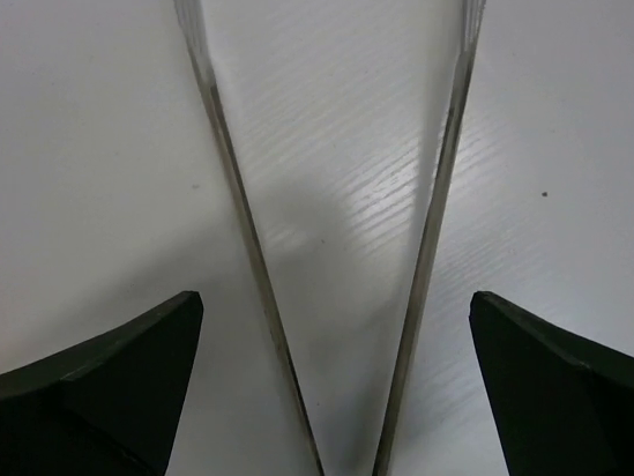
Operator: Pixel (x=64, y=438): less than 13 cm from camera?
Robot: yes
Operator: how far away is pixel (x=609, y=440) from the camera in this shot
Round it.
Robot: 7 cm
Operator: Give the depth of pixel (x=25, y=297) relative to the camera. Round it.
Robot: 21 cm
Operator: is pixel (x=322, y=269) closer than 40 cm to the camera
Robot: yes
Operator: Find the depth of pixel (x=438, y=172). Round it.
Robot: 20 cm
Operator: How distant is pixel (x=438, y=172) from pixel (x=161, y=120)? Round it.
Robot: 13 cm
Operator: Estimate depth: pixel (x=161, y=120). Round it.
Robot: 21 cm
